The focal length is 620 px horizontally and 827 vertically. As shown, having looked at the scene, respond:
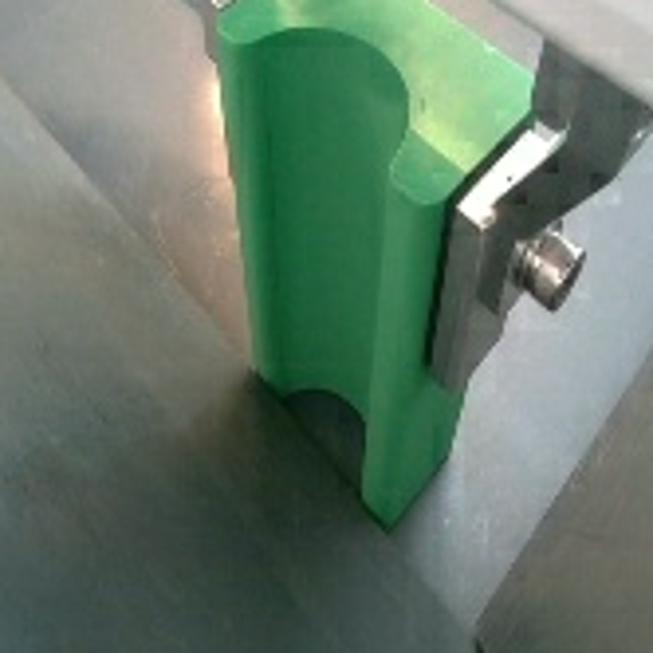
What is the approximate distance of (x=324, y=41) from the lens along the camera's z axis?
130mm

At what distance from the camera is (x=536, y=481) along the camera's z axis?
0.190m

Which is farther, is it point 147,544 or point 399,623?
point 399,623

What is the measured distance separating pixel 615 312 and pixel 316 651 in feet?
0.508

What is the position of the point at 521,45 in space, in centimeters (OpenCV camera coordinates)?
(9.2, -10.0, 29.4)

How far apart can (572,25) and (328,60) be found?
69mm

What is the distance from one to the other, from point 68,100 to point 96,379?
165mm

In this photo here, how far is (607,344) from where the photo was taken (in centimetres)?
21.4

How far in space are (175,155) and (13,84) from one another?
0.085 meters

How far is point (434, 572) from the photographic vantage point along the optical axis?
175mm

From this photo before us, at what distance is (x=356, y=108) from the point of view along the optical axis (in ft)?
0.443

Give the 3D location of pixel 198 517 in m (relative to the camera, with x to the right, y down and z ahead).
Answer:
(-0.027, 0.030, 0.129)

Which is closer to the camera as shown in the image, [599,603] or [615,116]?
[615,116]

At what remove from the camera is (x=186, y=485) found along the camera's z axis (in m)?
0.134

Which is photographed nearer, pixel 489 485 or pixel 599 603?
pixel 599 603

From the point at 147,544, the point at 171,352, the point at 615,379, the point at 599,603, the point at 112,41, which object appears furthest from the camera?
the point at 112,41

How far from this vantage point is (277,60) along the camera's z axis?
0.435 feet

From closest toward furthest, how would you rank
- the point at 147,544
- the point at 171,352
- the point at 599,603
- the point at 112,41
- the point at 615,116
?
the point at 615,116, the point at 147,544, the point at 599,603, the point at 171,352, the point at 112,41

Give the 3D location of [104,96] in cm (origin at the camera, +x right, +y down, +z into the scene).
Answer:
(-9.8, -7.6, 27.4)

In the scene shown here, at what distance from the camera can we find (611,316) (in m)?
0.220

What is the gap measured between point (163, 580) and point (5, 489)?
30 millimetres

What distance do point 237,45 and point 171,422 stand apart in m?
0.067

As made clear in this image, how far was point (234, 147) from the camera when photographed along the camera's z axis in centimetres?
14.5
